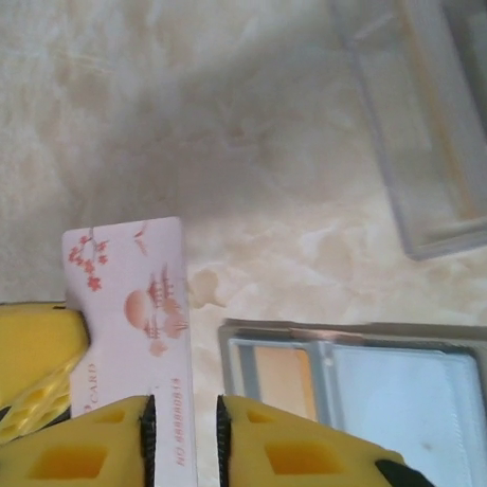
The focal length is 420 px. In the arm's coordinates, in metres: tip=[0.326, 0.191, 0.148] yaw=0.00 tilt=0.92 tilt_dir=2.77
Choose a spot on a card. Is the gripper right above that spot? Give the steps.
Card: pixel (124, 269)
Spot straight below the gripper: (431, 307)
Error right in the picture ~ -0.051 m
Error up in the picture ~ 0.024 m
Picture right, in the arm's axes = (cos(yaw), sin(yaw)) = (cos(0.00), sin(0.00)) = (1.000, 0.000)
Picture up, in the arm's axes = (-sin(yaw), cos(yaw)) = (0.000, 1.000)
Move = error right * picture right + error up * picture up = -0.051 * (1.000, 0.000) + 0.024 * (0.000, 1.000) = (-0.051, 0.024) m
Target = tip + move = (0.326, 0.191) + (-0.051, 0.024) = (0.275, 0.215) m
Distance to move = sqrt((-0.051)**2 + 0.024**2) = 0.056 m
Lined up (within 0.02 m)? 0.056 >= 0.02, so no
